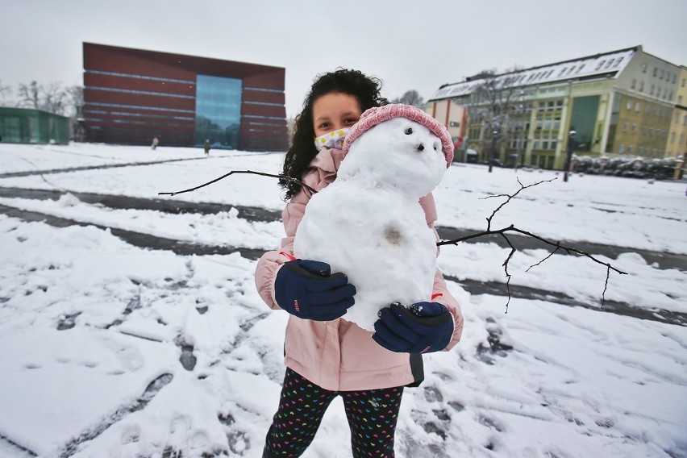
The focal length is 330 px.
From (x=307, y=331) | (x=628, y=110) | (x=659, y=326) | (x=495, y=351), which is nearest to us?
(x=307, y=331)

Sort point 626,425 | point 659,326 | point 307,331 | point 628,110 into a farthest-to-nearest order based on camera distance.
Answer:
point 628,110
point 659,326
point 626,425
point 307,331

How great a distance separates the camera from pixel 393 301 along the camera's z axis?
0.83 meters

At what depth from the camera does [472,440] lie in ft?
6.33

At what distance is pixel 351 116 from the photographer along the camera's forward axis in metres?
1.43

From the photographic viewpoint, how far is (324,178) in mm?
1317

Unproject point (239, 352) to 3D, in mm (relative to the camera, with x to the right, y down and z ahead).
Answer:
(-795, 942, 2496)

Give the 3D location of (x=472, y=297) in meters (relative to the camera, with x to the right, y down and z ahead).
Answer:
(1.44, 0.77, 3.66)

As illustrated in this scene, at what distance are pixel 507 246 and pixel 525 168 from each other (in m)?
33.1

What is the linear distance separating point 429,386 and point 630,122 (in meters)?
51.9

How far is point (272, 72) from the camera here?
145 ft

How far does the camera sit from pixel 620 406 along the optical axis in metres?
2.24

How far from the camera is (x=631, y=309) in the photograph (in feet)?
12.3

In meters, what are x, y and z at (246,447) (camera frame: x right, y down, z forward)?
(-0.53, 1.18, 1.77)

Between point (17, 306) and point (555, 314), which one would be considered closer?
point (17, 306)

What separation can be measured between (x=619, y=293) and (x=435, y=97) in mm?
54750

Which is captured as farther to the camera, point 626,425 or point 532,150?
point 532,150

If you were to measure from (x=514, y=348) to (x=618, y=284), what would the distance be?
2.77 metres

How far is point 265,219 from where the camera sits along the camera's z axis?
6477 millimetres

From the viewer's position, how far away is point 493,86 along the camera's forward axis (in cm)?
3653

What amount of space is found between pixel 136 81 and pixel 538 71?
53082 mm

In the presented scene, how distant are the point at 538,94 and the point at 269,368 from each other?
51.7 metres

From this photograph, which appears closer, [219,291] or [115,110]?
[219,291]
